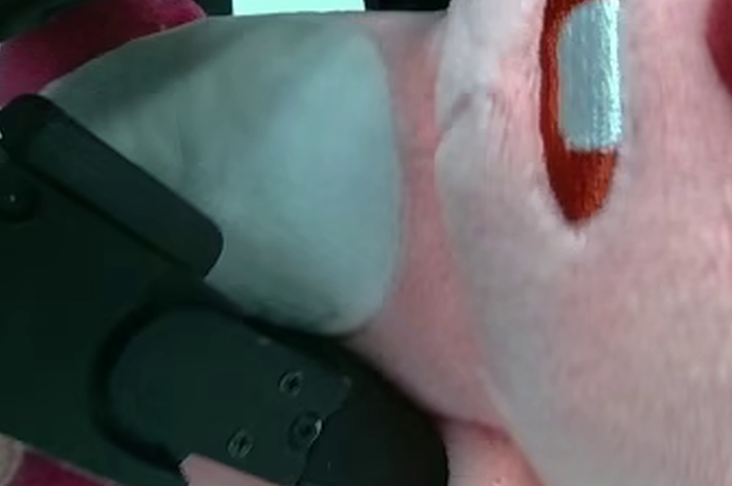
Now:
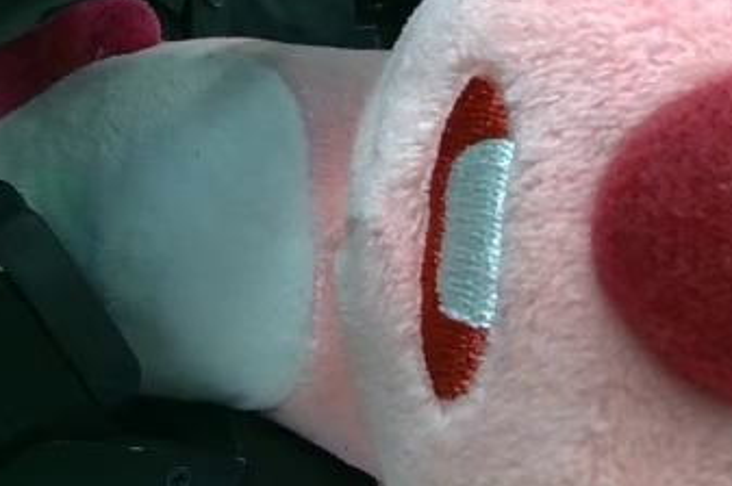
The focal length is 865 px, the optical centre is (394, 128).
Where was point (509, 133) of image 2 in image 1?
moved
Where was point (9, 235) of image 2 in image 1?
on the gripper
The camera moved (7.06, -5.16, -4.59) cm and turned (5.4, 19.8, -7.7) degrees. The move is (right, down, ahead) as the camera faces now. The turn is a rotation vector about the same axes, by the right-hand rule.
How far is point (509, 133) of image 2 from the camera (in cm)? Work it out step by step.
In image 1: it moved, so can't triangulate
Depth by eye ≈ 7.3 cm
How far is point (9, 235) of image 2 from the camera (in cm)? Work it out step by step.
In image 1: it moves with the camera, so can't triangulate
Depth by eye ≈ 7.9 cm
